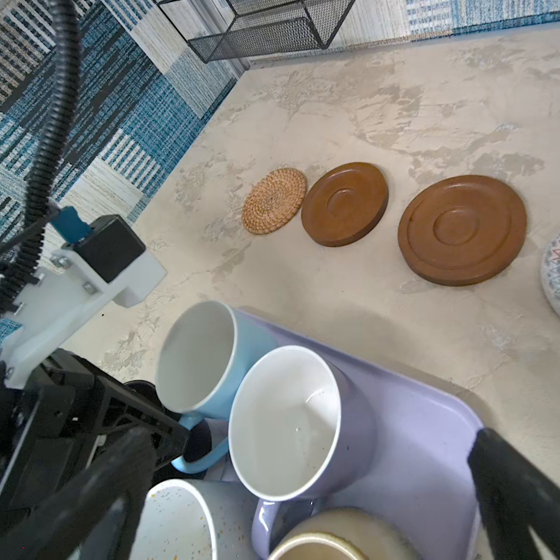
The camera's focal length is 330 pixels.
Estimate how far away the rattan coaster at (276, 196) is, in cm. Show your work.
Physical size ≈ 10.7 cm
Edge pixels: (244, 225), (305, 176)
Size in the image = √((305 − 244)² + (225 − 176)²) = 78 px
Depth = focal length × physical size ÷ size in the image = 330 × 10.7 ÷ 78 = 45.3 cm
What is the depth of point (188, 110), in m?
0.749
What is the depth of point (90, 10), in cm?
58.1
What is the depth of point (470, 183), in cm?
31.8
